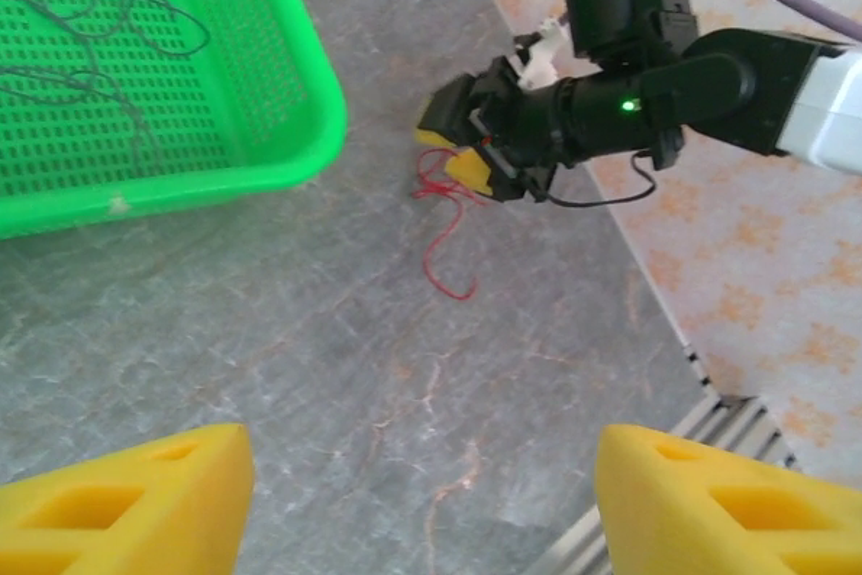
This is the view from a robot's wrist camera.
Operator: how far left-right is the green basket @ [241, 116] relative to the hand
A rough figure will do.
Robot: Left: 14 cm
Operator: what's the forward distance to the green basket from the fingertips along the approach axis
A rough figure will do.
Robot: 34 cm
